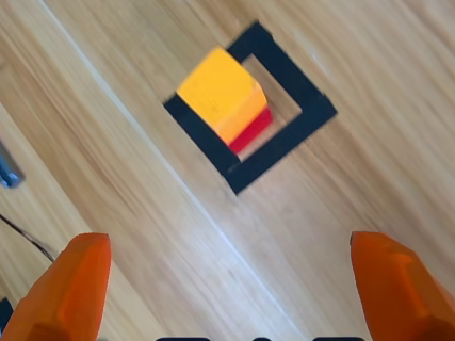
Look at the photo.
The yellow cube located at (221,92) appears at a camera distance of 26.2 cm.
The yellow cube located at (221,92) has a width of 5.1 cm.
